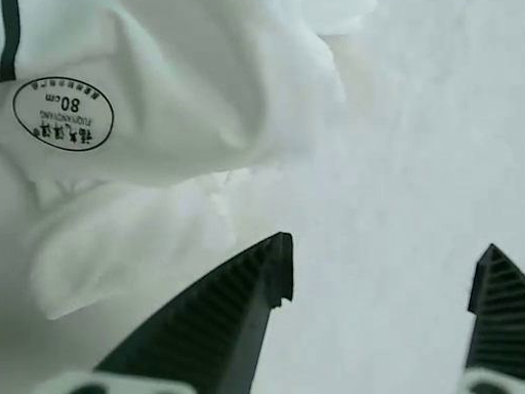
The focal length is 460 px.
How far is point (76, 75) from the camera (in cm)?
16.8
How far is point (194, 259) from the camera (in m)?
0.187
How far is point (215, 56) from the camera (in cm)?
17.3
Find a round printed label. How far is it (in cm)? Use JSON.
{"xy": [65, 114], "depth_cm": 17.0}
